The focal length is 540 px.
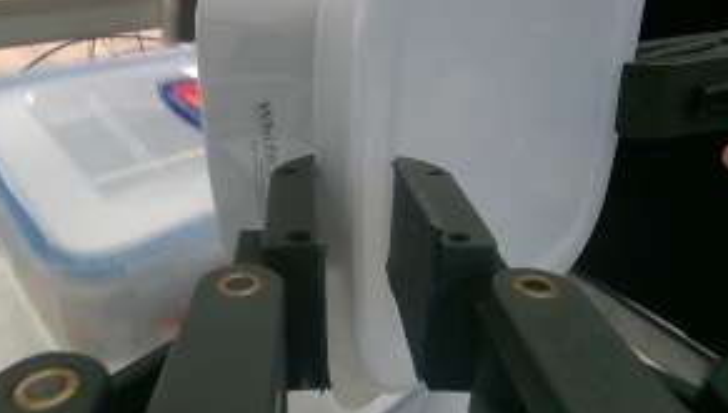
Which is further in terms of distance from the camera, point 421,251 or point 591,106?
point 591,106

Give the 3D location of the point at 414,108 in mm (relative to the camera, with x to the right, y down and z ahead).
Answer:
(12, -24, 135)

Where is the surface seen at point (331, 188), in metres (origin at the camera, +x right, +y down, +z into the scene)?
(-0.007, -0.004, 0.121)

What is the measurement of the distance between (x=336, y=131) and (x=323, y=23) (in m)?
0.02

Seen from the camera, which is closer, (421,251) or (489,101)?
(421,251)

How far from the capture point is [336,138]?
4.59 inches

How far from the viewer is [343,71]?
111mm

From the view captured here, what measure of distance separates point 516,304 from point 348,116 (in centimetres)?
5.6

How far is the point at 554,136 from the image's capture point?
0.19 meters

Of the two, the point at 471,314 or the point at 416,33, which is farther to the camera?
the point at 416,33

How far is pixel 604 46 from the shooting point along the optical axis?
18.1cm

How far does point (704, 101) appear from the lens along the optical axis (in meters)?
0.18

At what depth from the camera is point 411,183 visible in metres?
0.10

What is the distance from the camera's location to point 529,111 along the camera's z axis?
0.573 ft

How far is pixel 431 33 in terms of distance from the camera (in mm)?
129

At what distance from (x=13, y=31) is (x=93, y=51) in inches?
23.44

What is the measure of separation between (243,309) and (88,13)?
1.78 meters
